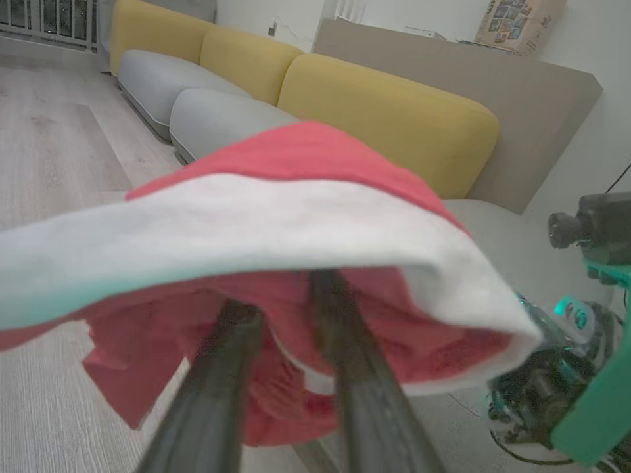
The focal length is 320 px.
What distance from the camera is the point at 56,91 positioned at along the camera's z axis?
76.88 inches

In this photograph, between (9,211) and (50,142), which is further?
(50,142)

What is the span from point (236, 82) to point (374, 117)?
1218 mm

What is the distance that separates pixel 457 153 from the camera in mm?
1210

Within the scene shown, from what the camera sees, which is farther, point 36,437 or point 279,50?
point 279,50

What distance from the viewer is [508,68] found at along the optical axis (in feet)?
4.155

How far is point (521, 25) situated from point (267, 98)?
4.269ft

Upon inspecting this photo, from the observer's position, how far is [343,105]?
60.31 inches

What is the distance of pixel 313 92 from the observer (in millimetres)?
1668

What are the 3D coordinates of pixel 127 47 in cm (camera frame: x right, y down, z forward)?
(-142.2, -143.0, 226.3)

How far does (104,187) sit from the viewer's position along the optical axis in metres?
1.169

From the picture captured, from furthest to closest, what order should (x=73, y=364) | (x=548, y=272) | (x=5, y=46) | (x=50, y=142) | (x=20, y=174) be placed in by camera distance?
1. (x=5, y=46)
2. (x=50, y=142)
3. (x=20, y=174)
4. (x=548, y=272)
5. (x=73, y=364)

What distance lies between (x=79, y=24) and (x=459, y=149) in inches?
141.41

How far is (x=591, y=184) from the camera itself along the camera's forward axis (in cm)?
127.8

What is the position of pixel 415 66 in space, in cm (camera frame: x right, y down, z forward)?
(48.4, -83.1, 155.7)

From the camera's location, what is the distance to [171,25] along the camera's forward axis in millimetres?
2312

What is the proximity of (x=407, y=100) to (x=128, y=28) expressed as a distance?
220.6 cm

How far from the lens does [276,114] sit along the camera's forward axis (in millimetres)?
1480

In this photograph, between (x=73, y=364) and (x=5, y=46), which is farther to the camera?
(x=5, y=46)

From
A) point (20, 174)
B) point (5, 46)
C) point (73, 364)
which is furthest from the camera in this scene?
point (5, 46)

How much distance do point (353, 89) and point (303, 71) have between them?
1.295 ft

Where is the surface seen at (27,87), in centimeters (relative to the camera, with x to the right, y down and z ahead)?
(-185.4, -96.3, 186.7)

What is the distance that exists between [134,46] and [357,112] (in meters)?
1.956
